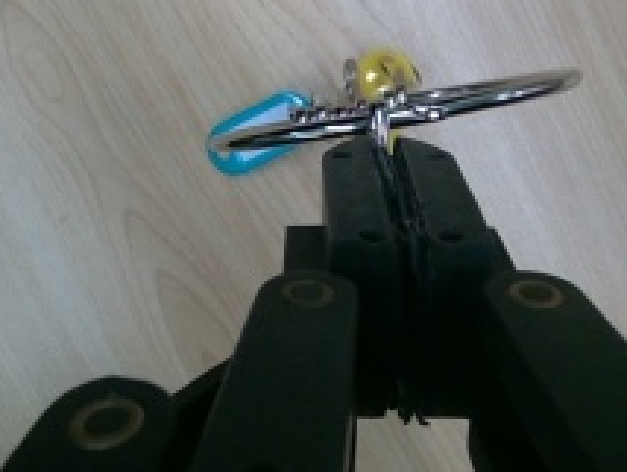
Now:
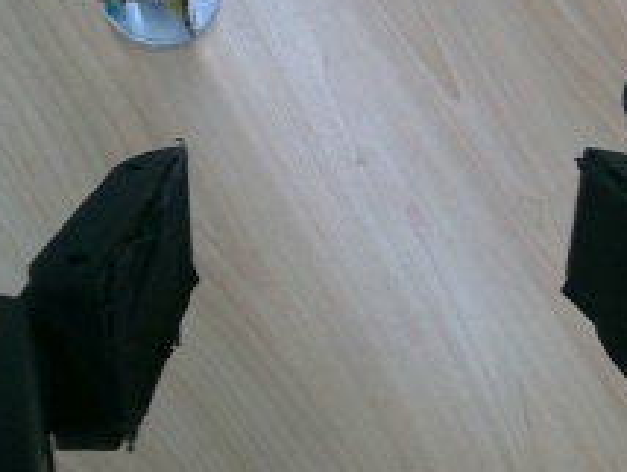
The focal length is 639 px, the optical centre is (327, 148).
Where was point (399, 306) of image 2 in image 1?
[610, 126]
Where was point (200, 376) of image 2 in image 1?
hidden
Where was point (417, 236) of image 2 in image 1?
out of view
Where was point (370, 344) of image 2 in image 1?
[567, 171]
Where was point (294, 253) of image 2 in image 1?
[480, 43]
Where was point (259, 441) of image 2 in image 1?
hidden
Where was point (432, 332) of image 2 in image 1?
out of view
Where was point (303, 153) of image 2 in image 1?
out of view
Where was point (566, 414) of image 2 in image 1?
out of view
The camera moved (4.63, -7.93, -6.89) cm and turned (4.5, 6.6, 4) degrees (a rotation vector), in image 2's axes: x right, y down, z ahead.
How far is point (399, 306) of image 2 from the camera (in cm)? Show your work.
Same point in image 1: (610, 126)
Lens distortion: small
Corrected for the turn = (610, 126) rotated by (-4.5, -6.6, -4) degrees = (525, 160)
Shift in y = 160 - 306 = -146 px
Pixels from centre = 160 - 148 = 12 px
Depth = (focal length * move down - pixels from centre * move ahead) / shift = (639 * (-7.93) - 12 * (-6.89)) / (-146) = (-5067.27 - (-82.68)) / (-146) = -4984.59 / (-146) = 34.1 cm
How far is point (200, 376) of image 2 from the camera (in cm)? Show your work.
Same point in image 1: hidden, so can't triangulate
Depth by eye ~ 32.7 cm
